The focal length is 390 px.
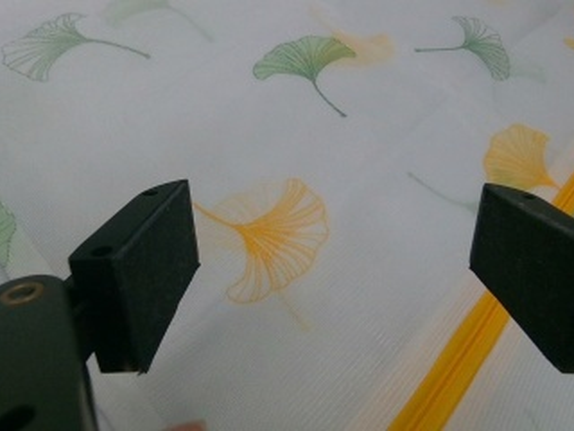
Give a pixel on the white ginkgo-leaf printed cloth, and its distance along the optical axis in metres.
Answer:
(305,115), 0.178 metres

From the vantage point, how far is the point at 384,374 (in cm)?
12.2

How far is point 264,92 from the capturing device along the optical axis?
182mm

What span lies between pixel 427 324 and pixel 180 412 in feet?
0.275

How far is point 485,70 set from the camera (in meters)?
0.209

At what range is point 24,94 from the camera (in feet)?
0.547

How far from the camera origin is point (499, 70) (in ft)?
0.692

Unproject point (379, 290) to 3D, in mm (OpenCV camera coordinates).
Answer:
(33, 27, 138)

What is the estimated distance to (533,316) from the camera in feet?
0.261

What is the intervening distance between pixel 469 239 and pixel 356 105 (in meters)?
0.081

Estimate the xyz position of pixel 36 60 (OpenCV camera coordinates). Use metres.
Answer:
(-0.111, -0.069, 0.177)

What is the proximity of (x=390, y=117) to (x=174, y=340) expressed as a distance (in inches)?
5.27

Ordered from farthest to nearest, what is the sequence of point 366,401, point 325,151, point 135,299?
point 325,151
point 366,401
point 135,299

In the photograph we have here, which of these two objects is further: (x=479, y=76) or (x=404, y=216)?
(x=479, y=76)

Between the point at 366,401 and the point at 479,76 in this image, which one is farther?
the point at 479,76

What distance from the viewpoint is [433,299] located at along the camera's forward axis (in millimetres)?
137

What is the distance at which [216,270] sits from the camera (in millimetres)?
136

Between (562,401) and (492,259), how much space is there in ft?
0.240
